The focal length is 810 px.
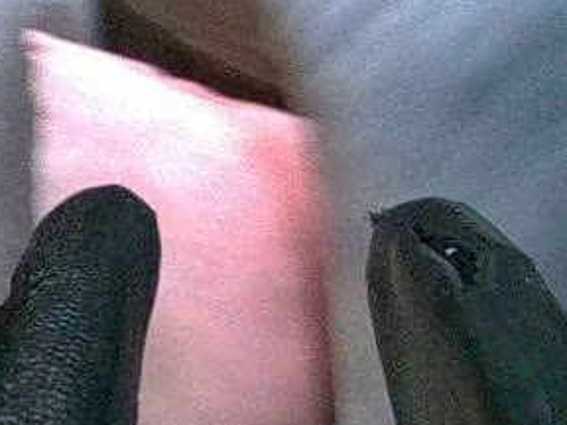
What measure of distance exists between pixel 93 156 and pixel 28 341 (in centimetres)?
43.7

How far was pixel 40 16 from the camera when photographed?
1.755 ft

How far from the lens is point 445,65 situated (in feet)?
0.956

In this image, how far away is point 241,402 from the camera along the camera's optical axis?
482 millimetres

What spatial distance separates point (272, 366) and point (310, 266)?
0.225ft

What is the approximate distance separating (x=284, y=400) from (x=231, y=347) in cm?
4.9

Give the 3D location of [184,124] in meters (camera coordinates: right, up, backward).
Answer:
(-0.059, 0.052, -0.468)

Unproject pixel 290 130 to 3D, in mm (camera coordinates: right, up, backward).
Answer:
(3, 47, -456)

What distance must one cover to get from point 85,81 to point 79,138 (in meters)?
0.038

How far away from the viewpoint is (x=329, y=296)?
0.424 m

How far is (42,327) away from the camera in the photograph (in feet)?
0.215

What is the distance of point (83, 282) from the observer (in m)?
0.072

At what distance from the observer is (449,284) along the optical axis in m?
0.078

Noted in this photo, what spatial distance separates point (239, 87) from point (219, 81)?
0.057 ft

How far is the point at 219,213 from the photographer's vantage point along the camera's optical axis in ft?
1.444

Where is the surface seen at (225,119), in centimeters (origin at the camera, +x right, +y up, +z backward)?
(-3.5, 5.5, -46.8)

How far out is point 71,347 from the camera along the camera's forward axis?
6.3cm
